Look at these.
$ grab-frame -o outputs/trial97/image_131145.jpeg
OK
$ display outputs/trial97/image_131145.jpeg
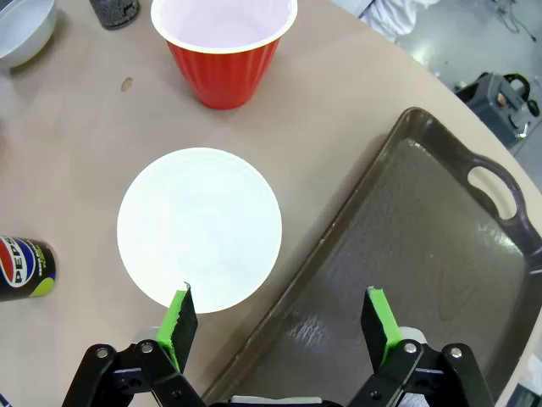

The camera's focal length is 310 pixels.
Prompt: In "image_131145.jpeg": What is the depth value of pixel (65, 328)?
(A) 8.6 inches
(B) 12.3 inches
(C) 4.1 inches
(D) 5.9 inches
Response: A

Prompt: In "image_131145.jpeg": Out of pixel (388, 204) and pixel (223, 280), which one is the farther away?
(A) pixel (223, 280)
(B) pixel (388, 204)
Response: B

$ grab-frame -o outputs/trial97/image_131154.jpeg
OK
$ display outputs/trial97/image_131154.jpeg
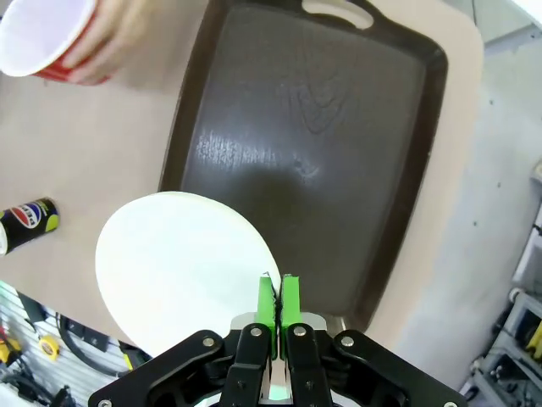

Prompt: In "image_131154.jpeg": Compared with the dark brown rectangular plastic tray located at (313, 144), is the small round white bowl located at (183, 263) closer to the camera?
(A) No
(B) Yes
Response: B

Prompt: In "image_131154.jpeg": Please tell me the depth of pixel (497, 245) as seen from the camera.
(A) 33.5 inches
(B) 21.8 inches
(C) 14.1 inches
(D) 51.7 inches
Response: D

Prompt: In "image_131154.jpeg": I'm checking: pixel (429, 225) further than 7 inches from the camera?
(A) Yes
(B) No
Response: A

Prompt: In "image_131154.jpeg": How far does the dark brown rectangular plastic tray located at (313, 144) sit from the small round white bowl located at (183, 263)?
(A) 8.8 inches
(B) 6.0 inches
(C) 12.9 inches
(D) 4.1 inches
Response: A

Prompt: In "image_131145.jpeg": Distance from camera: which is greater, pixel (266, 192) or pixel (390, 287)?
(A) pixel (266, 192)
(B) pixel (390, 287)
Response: B

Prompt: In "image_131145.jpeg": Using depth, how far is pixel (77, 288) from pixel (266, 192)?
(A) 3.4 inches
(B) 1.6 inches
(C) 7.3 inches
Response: C

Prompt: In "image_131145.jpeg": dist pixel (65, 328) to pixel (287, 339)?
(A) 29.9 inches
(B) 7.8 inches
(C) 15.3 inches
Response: B

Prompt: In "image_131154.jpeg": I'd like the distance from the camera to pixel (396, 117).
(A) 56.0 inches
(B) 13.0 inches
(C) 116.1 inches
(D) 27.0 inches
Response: B

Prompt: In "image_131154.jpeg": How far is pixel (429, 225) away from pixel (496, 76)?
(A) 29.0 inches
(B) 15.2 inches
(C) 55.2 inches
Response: C

